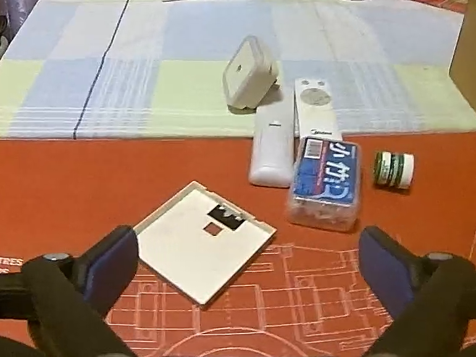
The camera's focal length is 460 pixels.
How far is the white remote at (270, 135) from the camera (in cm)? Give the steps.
True size ~ 3.7 cm
Endpoints: (254, 133), (294, 138)
Size in pixels = sqrt((294 - 254)**2 + (138 - 133)**2) = 40 px
Distance from the camera = focal length * true size / size in pixels = 460 * 3.7 / 40 = 42.5 cm
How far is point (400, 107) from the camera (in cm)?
50.8
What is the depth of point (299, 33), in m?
0.630
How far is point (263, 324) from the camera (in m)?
0.297
